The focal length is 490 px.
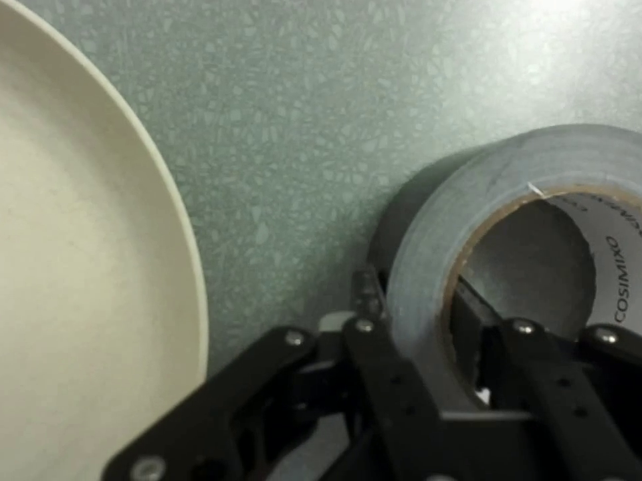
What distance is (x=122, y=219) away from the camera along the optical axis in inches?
7.42

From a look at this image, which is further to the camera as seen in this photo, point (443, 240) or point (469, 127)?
point (469, 127)

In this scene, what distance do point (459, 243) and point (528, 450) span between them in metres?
0.071

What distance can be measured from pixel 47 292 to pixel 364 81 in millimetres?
150

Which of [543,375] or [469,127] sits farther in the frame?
[469,127]

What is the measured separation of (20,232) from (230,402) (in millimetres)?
137

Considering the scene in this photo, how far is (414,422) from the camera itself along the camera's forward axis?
0.281ft

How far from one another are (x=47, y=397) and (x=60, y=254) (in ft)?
0.188

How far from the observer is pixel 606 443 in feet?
0.258

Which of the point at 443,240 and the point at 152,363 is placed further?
the point at 152,363

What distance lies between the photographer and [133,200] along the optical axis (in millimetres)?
183

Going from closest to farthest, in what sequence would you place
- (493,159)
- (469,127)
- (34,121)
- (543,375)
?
1. (543,375)
2. (493,159)
3. (34,121)
4. (469,127)

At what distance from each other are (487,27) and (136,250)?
0.167 metres

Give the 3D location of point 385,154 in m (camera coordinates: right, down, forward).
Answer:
(0.027, -0.035, 0.202)

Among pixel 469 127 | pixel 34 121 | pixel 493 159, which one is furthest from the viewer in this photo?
pixel 469 127

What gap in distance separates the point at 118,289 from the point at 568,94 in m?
0.200

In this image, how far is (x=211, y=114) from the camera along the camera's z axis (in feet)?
0.641

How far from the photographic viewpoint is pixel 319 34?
19.6 centimetres

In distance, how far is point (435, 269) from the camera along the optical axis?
149 mm

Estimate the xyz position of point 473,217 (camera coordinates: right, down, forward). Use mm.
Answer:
(46, -7, 148)

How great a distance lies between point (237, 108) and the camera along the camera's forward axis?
196 millimetres

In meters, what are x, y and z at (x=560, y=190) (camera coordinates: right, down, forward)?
(0.072, -0.015, 0.148)

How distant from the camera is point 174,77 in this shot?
0.193m
